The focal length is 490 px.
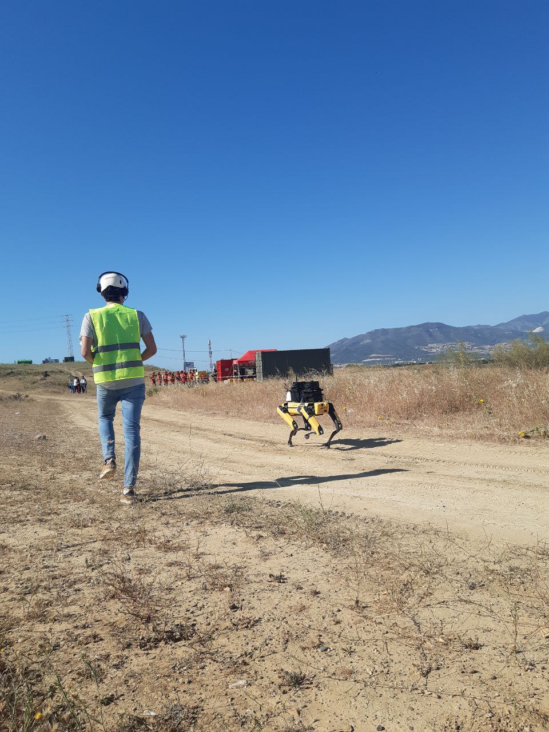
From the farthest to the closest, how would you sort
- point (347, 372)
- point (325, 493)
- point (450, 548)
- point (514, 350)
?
1. point (347, 372)
2. point (514, 350)
3. point (325, 493)
4. point (450, 548)

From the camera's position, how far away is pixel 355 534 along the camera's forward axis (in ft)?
12.0

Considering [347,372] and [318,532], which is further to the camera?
[347,372]

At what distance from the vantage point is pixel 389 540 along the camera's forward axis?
3.55 meters

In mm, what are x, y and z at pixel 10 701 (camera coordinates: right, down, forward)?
(-1001, 1270, 1870)

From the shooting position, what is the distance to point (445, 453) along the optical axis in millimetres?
7125

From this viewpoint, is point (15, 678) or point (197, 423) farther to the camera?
point (197, 423)

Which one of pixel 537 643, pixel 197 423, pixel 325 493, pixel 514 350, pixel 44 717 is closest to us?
pixel 44 717

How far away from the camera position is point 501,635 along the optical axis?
229 centimetres

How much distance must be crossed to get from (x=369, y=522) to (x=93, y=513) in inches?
95.8

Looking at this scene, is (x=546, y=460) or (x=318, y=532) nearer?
(x=318, y=532)

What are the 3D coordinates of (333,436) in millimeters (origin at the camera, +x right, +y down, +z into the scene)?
(1049, 1241, 8750)

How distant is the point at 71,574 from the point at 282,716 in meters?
1.76

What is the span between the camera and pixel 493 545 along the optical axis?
3.44m

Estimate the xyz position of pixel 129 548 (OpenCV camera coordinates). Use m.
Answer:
(-1.03, 1.30, 3.50)

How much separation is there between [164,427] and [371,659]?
10949mm

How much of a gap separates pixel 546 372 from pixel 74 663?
36.6 feet

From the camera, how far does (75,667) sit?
212cm

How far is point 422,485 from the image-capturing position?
5.37 meters

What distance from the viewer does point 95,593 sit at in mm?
2777

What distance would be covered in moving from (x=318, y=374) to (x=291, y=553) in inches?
630

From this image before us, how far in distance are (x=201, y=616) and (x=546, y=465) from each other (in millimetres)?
5112

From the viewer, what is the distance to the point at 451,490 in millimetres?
5102
